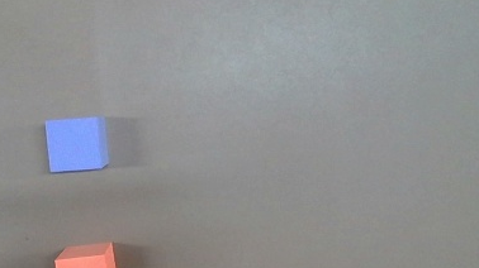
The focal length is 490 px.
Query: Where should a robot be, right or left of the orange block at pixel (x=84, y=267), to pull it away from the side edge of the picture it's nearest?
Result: right
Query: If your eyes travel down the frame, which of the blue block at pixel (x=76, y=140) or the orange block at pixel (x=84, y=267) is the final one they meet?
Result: the orange block
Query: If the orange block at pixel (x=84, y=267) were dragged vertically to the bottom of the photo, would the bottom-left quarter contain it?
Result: yes
